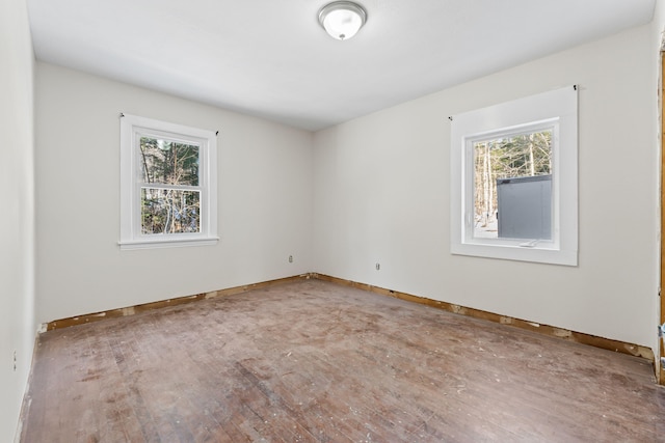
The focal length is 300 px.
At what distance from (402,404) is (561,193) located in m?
2.42

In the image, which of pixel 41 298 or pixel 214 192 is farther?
pixel 214 192

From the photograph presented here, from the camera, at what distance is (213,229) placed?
4.23 metres

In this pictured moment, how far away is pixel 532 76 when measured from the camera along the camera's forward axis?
9.87 ft

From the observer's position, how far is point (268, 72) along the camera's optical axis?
10.6ft

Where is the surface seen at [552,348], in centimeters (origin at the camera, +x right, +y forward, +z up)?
(189, 261, -109)

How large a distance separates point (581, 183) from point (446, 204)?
129cm

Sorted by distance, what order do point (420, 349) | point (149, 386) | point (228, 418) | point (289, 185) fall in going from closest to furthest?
point (228, 418) → point (149, 386) → point (420, 349) → point (289, 185)

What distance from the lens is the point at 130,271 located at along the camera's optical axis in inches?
138

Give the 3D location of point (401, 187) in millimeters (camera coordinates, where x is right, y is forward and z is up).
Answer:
(946, 4156, 470)

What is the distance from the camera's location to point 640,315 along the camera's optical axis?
244cm

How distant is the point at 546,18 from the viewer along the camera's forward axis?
92.2 inches

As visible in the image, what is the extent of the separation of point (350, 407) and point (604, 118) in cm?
310

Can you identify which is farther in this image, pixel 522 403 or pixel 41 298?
pixel 41 298

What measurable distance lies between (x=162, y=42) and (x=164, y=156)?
5.12 ft

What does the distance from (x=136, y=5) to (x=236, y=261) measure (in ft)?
10.3

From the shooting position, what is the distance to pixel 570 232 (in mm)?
2773

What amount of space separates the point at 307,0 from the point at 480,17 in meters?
1.33

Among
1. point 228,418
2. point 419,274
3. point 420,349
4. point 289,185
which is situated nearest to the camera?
point 228,418

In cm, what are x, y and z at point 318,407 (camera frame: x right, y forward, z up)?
(-8, 178, -109)

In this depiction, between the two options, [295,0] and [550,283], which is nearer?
[295,0]

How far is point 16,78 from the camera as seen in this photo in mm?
1725

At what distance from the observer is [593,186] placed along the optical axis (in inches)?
105
